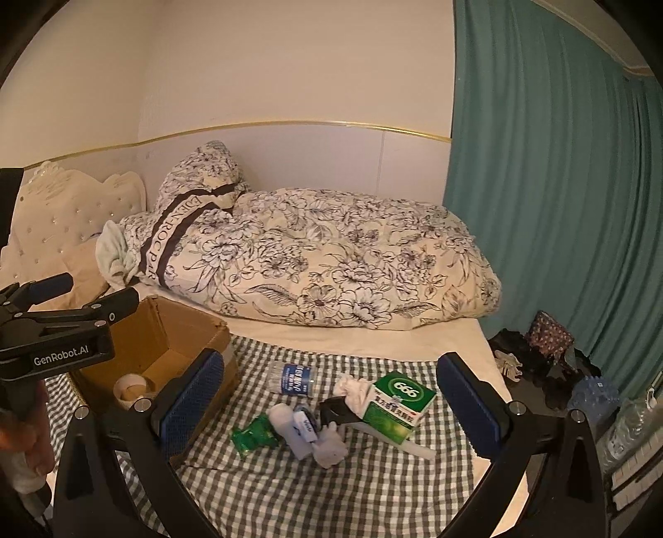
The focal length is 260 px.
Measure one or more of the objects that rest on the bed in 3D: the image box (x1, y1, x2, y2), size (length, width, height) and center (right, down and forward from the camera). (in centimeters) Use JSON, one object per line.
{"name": "green medicine box", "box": [362, 371, 436, 444], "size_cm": [9.0, 8.1, 9.4], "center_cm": [10.6, 23.2, 36.4]}
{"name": "green plastic packaging", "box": [231, 413, 279, 459], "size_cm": [7.1, 5.9, 3.3], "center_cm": [-12.8, 26.9, 33.5]}
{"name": "white plastic bottle", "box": [267, 403, 313, 460], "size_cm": [9.2, 3.7, 4.7], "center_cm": [-6.6, 26.2, 34.0]}

